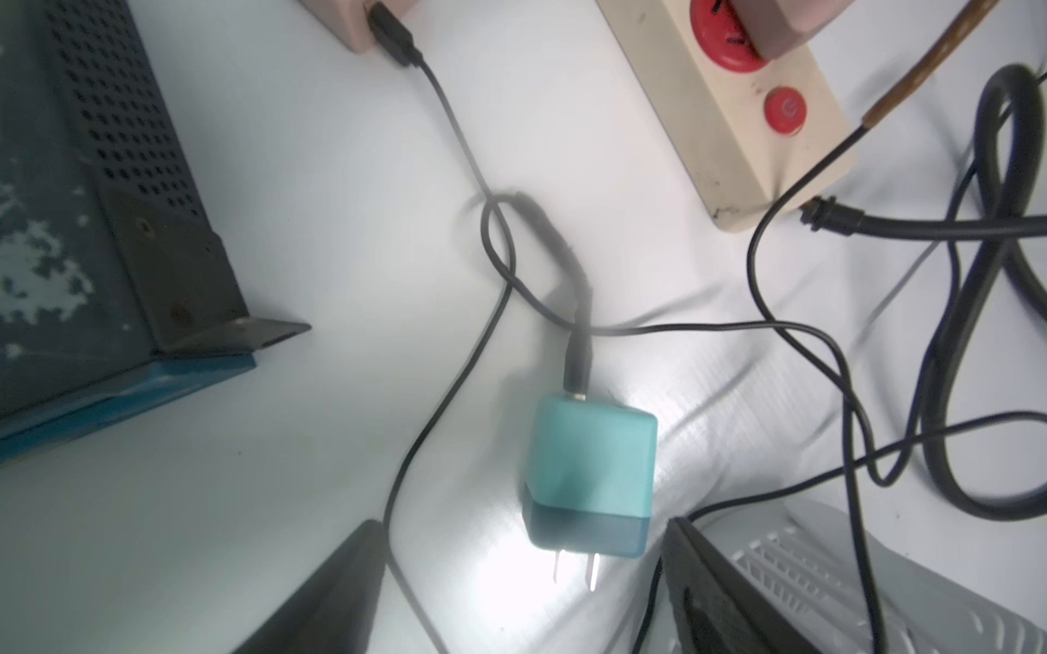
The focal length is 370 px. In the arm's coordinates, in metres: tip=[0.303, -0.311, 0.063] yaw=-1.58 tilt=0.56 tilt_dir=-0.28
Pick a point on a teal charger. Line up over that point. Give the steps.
Teal charger: pixel (590, 466)
Spot straight below the gripper: (502, 472)
Gap right in the picture: about 0.027 m
Gap up in the picture: about 0.007 m
Picture right, in the arm's axes = (cos(yaw), sin(yaw)) = (cos(-1.58), sin(-1.58)) = (-0.009, -1.000)
Picture up, in the arm's axes = (-sin(yaw), cos(yaw)) = (1.000, -0.009)
Move = gap right * picture right + gap up * picture up = 0.027 * (-0.009, -1.000) + 0.007 * (1.000, -0.009) = (0.007, -0.027) m
New position = tip + move = (0.303, -0.311) + (0.007, -0.027) = (0.310, -0.338) m
Distance to move = sqrt(0.007^2 + (-0.027)^2) = 0.028 m
Lined up to begin with (within 0.02 m)? 0.028 >= 0.02, so no
